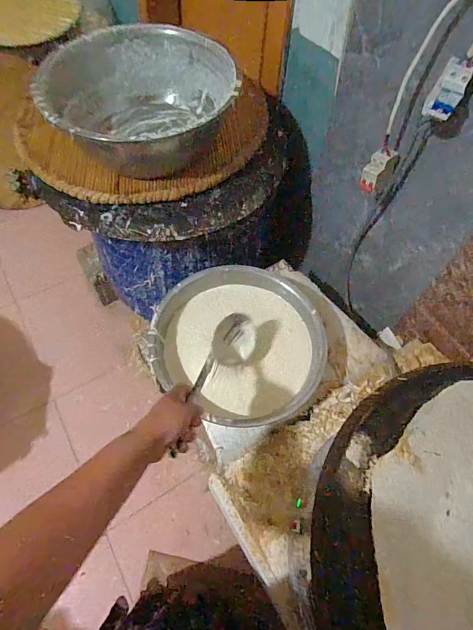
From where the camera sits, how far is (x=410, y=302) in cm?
94.9

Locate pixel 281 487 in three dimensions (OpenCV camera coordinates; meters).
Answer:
(0.092, 0.350, 0.744)

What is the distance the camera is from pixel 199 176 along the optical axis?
32.52 inches

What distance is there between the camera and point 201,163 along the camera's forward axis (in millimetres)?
816

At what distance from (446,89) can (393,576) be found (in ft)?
2.22

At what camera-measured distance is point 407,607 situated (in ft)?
1.35

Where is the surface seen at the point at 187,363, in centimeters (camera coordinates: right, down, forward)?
(-11.1, 11.1, 83.3)

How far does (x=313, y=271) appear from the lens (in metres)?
1.24

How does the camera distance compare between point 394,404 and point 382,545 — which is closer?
point 382,545

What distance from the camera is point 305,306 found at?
2.805 ft

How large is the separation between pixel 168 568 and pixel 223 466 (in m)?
0.66

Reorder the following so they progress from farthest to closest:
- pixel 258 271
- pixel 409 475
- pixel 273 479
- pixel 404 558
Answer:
pixel 258 271 > pixel 273 479 > pixel 409 475 > pixel 404 558

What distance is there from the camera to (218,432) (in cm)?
78.5

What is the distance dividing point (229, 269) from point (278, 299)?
0.469 feet

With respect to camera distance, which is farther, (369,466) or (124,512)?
(124,512)

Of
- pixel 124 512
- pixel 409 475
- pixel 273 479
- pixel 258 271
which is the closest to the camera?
pixel 409 475

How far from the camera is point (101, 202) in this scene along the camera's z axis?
812 mm

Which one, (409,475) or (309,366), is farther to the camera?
(309,366)

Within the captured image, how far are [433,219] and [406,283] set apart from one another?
0.656 feet

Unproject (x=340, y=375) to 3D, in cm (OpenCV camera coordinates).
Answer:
(25.2, 14.6, 88.4)

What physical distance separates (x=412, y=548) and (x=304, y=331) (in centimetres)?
48.7

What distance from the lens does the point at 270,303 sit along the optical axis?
915 millimetres

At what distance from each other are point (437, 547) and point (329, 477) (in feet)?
0.47
